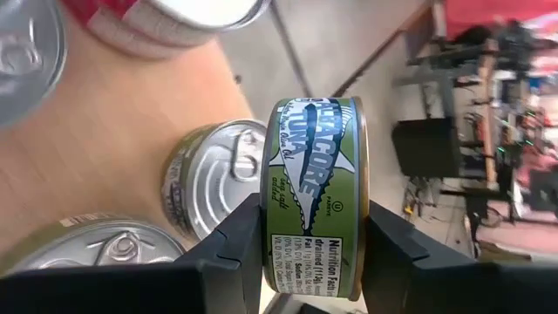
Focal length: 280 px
larger camera distance the green-labelled tuna tin or the silver-topped tins = silver-topped tins
